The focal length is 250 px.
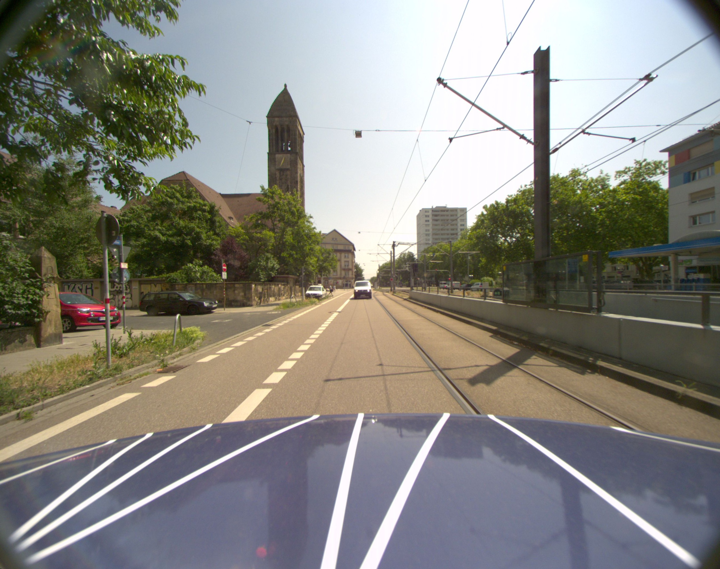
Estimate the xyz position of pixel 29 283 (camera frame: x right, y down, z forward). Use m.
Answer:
(-8.61, -0.09, 6.55)

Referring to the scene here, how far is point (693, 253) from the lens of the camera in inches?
1097

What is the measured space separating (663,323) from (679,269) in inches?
1461

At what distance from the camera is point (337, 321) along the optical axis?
1183 centimetres

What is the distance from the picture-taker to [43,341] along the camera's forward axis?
669 cm

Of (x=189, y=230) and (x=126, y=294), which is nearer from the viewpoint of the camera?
(x=126, y=294)

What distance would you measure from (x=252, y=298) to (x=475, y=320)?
15.7 m

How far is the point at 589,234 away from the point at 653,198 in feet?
35.1

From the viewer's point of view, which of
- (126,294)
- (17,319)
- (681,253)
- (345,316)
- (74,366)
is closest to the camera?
(74,366)

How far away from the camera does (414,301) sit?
20.4m

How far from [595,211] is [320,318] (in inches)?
2078

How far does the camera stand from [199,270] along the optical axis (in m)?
19.6

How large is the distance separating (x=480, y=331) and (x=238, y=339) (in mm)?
7841

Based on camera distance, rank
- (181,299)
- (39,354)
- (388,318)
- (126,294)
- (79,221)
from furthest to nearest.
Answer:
(79,221), (126,294), (181,299), (388,318), (39,354)

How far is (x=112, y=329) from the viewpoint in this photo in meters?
10.6

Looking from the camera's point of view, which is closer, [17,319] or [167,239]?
[17,319]

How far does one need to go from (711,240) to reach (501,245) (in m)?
37.6

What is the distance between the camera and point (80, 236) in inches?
902

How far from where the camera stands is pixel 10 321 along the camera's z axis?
6.09 meters

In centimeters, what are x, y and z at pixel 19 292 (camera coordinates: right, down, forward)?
(-848, 14, 626)

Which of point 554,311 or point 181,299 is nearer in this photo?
point 554,311

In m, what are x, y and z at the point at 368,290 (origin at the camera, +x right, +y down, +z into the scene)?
(0.72, 0.37, 27.10)

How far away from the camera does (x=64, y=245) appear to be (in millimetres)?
24139
